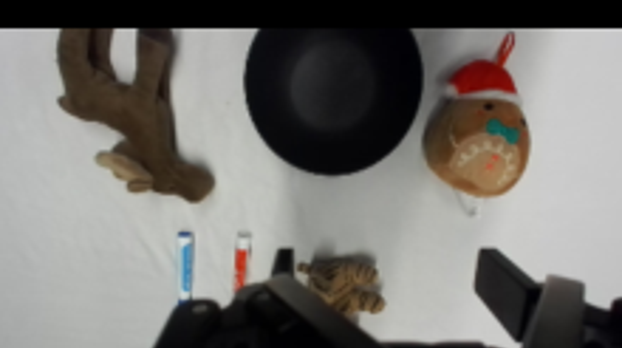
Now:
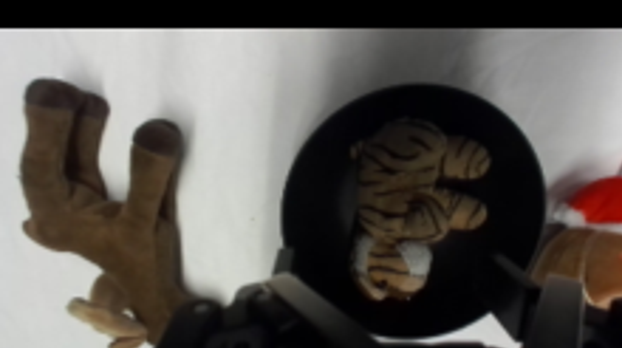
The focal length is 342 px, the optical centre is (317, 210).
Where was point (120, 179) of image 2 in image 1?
[127, 66]
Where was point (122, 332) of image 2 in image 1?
[136, 175]
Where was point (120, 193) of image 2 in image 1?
[127, 77]
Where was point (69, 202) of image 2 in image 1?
[93, 79]
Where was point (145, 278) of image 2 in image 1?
[150, 138]
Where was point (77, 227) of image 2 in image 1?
[100, 97]
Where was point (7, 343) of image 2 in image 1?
[46, 205]
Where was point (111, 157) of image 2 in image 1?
[119, 52]
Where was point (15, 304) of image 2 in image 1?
[51, 173]
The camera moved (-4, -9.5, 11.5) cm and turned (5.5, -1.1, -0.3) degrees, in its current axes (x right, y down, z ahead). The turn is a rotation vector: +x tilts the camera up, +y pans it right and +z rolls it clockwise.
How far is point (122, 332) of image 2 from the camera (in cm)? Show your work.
Match in image 1: (136, 175)
Lens distortion: small
Without the rotation = (136, 175) rotated by (-5.5, 1.1, 0.3) degrees = (145, 207)
Shift in y = 207 − 332 = -125 px
Pixels from centre = 207 − 210 = -3 px
Depth = (focal length × move down − pixels from centre × move ahead) / shift = (342 × (-9.5) − (-3) × 11.5) / (-125) = (-3249 − (-34.5)) / (-125) = -3214.5 / (-125) = 25.7 cm
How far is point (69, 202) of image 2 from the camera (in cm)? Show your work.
Match in image 1: (93, 79)
Lens distortion: small
Without the rotation = (93, 79) rotated by (-5.5, 1.1, 0.3) degrees = (110, 116)
Shift in y = 116 − 202 = -86 px
Pixels from centre = 116 − 210 = -94 px
Depth = (focal length × move down − pixels from centre × move ahead) / shift = (342 × (-9.5) − (-94) × 11.5) / (-86) = (-3249 − (-1081)) / (-86) = -2168 / (-86) = 25.2 cm
